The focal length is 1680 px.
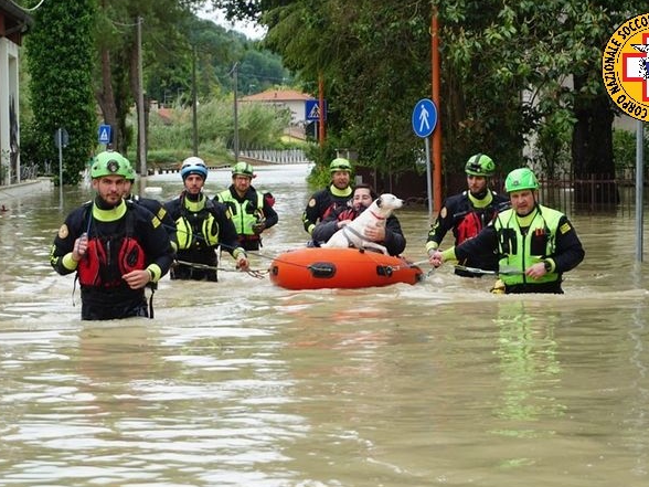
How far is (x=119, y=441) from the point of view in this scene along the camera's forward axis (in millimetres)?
8401

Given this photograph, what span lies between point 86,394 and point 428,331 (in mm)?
3972

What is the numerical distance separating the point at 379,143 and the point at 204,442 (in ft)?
99.1

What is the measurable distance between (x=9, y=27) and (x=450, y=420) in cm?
4259

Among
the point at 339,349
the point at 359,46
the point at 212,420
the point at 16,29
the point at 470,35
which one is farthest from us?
the point at 16,29

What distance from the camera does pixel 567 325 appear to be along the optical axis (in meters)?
13.5

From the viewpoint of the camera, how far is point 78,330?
13.3 m

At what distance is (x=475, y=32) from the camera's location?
32870mm

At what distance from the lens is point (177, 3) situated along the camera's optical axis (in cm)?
7922

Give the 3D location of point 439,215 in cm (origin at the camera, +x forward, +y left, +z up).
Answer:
(1739, -119, 29)

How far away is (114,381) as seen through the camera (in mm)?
10597

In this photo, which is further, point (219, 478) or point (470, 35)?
point (470, 35)

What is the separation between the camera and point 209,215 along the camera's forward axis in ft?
57.0

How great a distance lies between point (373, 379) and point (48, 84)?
177 ft

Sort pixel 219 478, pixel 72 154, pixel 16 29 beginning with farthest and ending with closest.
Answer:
pixel 72 154
pixel 16 29
pixel 219 478

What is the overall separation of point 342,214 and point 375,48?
713 inches

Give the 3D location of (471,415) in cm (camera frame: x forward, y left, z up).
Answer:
(908, -80, -93)

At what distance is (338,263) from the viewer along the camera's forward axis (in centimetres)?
1675

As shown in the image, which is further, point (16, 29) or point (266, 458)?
point (16, 29)

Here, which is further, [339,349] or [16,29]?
[16,29]

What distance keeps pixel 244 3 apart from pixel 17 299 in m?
55.1

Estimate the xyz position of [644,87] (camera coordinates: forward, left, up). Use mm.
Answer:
(21739, -4129, 2011)

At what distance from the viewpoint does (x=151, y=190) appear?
54083 millimetres
